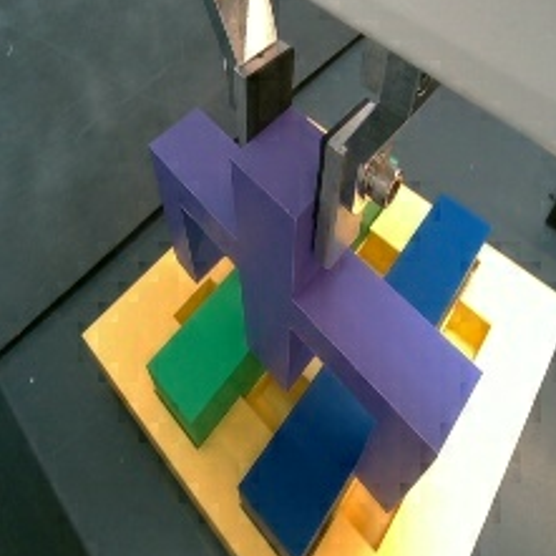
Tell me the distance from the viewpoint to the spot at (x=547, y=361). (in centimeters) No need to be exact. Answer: Its depth is about 24 cm.
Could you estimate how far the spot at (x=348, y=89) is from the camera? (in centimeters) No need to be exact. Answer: Roughly 47 cm from the viewpoint.
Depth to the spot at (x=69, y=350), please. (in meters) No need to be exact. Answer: Maybe 0.31 m.
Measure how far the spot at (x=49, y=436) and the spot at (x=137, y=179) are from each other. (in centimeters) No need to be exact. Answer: Roughly 18 cm in a straight line.
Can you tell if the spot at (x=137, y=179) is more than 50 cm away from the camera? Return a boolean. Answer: false
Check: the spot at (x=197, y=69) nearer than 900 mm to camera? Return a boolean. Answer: true
